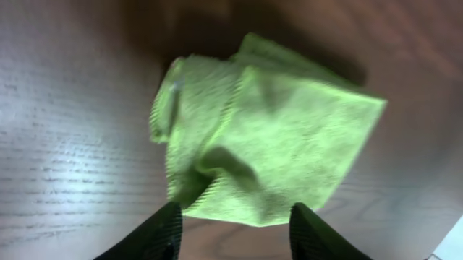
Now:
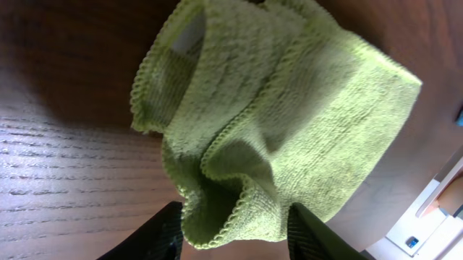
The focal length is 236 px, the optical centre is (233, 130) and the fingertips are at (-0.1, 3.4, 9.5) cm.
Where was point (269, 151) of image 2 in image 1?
[245, 154]
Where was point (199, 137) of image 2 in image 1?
[193, 144]
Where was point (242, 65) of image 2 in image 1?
[208, 95]
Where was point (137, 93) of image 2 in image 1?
[153, 117]
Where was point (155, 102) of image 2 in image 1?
[165, 123]
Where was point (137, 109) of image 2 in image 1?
[153, 128]
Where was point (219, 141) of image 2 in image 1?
[205, 146]
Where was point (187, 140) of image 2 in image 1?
[184, 146]
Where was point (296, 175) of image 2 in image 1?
[276, 174]
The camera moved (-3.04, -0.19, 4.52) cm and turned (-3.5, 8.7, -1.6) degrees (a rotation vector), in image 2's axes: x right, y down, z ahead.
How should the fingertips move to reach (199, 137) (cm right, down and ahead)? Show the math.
In image 1: (193, 144)
Lens distortion: small
Without the rotation = (193, 144) rotated by (3.5, -8.7, 1.6) degrees = (155, 128)
Shift in x = 155 − 199 = -44 px
Pixels from centre = 155 − 233 = -78 px
Depth = (focal length × move right − pixels from centre × move ahead) / shift = (236 × (-3.04) − (-78) × 4.52) / (-44) = (-717.44 − (-352.56)) / (-44) = -364.88 / (-44) = 8.3 cm
Right of the camera = (x − centre x) × depth / focal length = (199 − 233) × 8.3 / 236 = -1.2 cm
Down from the camera = (y − centre y) × depth / focal length = (137 − 130) × 8.3 / 236 = 0.2 cm
From the fingertips = (right, down, depth) − fingertips = (-1.2, 0.2, 8.3) − (-0.1, 3.4, 9.5) = (-1.1, -3.2, -1.2) cm
Between the fingers? no
